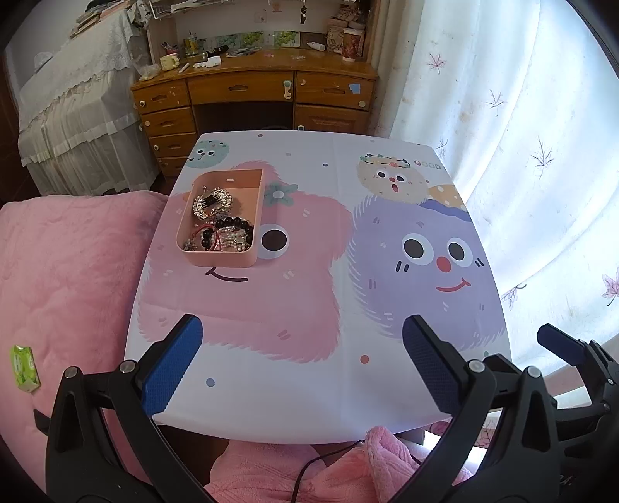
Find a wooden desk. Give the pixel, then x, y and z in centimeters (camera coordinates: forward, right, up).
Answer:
[255,92], at (88.4, -21.6, 66.6)

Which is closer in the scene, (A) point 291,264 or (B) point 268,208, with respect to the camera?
(A) point 291,264

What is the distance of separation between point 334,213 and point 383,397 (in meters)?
0.324

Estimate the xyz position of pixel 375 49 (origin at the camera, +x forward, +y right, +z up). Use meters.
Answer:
(0.807, 0.341, 0.918)

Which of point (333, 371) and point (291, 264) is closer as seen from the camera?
point (333, 371)

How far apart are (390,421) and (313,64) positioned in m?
1.172

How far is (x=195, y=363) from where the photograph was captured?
27.9cm

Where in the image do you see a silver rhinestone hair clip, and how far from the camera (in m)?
(212, 201), 0.406 m

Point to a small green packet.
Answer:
[25, 366]

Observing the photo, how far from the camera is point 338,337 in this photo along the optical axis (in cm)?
31.4

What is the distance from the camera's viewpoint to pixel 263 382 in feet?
0.902

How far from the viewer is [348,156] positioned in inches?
21.02

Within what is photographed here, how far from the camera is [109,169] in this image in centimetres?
108.9

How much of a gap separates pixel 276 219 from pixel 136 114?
4.175ft

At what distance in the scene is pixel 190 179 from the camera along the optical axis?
0.472m

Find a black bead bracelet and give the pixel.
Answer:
(236, 224)

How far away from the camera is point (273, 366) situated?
0.288 m

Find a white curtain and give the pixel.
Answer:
(522, 135)

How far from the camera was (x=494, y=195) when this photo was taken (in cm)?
36.2

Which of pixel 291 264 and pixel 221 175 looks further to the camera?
pixel 221 175

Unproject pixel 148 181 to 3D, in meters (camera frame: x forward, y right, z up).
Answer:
(1.284, -1.024, 0.404)

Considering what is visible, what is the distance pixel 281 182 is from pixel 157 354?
1.431ft

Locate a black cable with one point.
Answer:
[302, 472]
